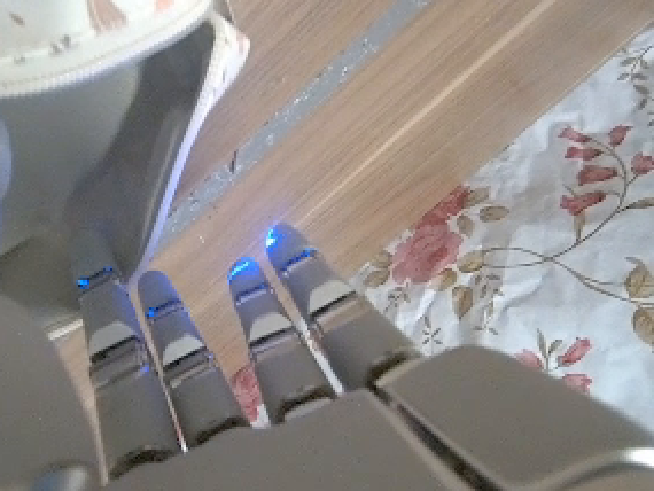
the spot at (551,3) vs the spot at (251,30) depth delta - 0.16 m
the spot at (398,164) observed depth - 0.38 m
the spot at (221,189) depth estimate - 0.26 m
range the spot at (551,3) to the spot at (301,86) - 0.19 m
